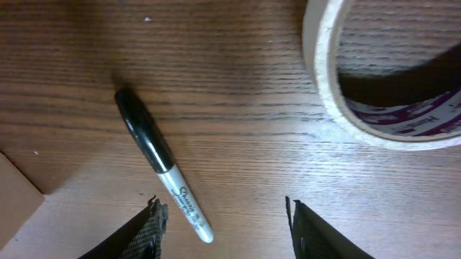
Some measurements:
Question: Tell me the sideways offset of the tape roll near (x=418, y=126) relative to the end effector.
[a] 0.08 m to the left
[b] 0.08 m to the right
Answer: [b] 0.08 m to the right

Question: How far ahead of the fingertips is the tape roll near (x=418, y=126), measured along the gripper's pointing direction?
[a] 0.02 m
[b] 0.08 m
[c] 0.05 m
[d] 0.03 m
Answer: [a] 0.02 m

Question: Am I supposed to move up or down in my camera frame to point at the tape roll near (x=418, y=126)?
[a] up
[b] down
Answer: [a] up

